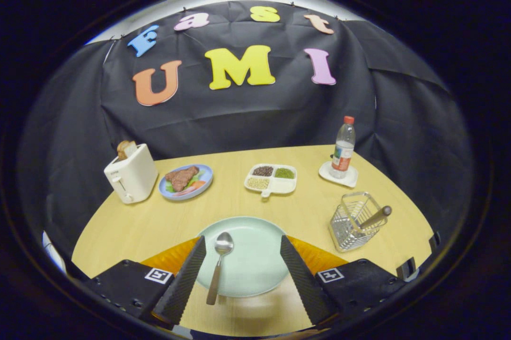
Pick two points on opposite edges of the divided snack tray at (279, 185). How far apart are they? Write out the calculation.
Physical size ≈ 16.0 cm
Edges: (244, 180), (296, 180)
Size in pixels = 296 - 244 = 52 px
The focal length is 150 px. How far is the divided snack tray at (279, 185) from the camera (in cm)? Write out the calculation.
Depth = focal length * physical size / size in pixels = 150 * 16.0 / 52 = 46.2 cm
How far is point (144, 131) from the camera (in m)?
0.709
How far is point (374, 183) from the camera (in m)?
0.388
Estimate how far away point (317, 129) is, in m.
0.824
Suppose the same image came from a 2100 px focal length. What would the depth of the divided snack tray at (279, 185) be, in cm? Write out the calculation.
Depth = focal length * physical size / size in pixels = 2100 * 16.0 / 52 = 646.2 cm
